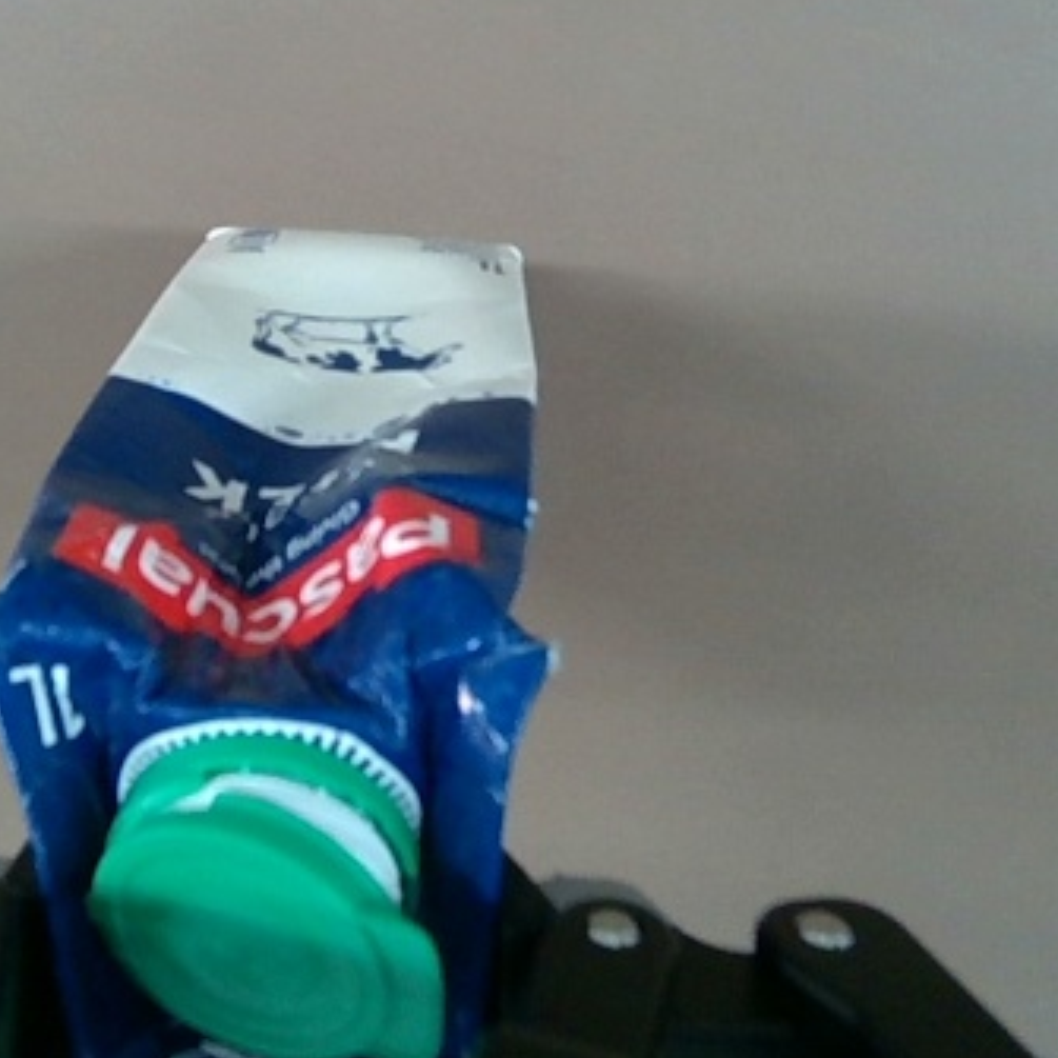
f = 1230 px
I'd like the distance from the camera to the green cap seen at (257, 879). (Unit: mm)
119 millimetres
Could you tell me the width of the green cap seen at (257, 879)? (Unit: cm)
3.3 centimetres
